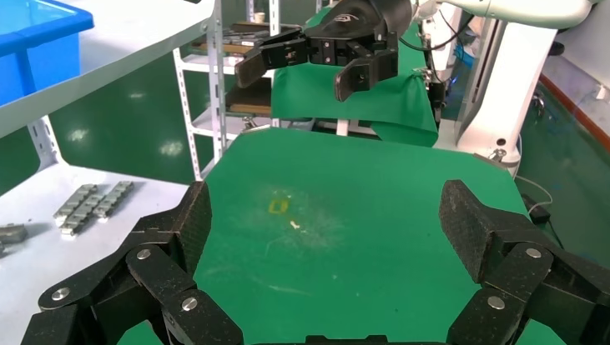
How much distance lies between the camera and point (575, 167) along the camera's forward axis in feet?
8.08

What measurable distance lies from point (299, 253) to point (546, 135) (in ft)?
9.85

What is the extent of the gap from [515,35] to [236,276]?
1655 millimetres

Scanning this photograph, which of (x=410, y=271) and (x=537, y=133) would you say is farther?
(x=537, y=133)

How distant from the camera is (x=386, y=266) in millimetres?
539

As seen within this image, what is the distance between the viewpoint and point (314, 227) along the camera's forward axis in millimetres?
601

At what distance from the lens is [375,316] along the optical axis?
46.9 cm

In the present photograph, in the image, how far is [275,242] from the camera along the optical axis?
0.57 m

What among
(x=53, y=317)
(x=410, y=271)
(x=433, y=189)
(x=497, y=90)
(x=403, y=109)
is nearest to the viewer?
(x=53, y=317)

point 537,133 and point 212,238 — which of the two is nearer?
point 212,238

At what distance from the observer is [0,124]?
287 mm

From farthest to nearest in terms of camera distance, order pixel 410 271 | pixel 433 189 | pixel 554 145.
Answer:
pixel 554 145
pixel 433 189
pixel 410 271

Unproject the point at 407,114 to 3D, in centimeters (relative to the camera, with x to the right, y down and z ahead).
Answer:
(39.1, -22.2, 139.1)

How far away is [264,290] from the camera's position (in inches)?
19.34

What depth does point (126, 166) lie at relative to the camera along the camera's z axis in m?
2.14

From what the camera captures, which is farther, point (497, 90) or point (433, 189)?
point (497, 90)

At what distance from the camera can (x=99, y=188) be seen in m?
0.84

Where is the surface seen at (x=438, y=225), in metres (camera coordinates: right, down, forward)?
(0.227, 0.090, 0.622)

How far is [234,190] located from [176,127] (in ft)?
6.80

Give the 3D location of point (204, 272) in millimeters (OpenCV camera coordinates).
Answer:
(-141, 142, 510)

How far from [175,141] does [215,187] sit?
6.156 feet

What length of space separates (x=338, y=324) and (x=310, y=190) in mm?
281

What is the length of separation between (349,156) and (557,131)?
2.89m
